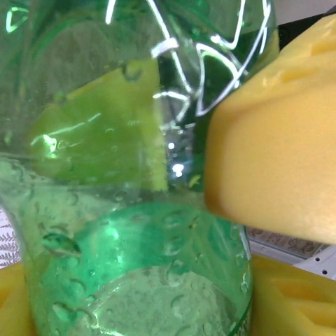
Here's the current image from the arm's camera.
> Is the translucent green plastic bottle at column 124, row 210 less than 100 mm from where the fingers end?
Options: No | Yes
Yes
